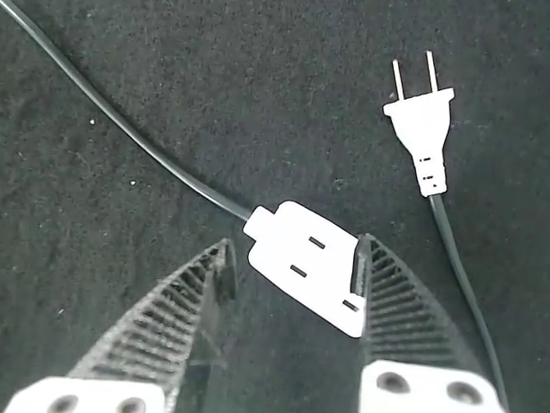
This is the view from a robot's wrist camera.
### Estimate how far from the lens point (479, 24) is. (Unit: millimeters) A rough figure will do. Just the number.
163

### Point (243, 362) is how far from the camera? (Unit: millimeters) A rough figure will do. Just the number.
164

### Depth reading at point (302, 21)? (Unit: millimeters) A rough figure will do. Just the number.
164

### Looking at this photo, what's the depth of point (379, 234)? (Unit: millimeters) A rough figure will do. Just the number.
163

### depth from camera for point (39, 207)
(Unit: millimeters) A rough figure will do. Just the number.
165

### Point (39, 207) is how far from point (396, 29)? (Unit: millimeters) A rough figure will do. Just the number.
161

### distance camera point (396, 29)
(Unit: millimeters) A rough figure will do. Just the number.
163

